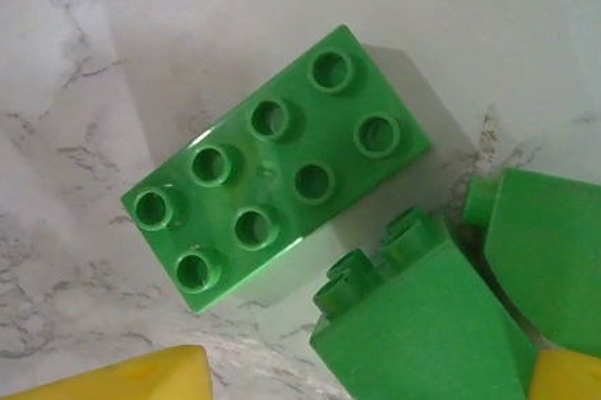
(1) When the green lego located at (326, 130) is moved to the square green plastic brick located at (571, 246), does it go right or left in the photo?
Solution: Right
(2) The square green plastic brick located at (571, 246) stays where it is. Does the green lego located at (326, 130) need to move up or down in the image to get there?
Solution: Down
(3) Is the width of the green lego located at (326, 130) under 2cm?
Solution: No
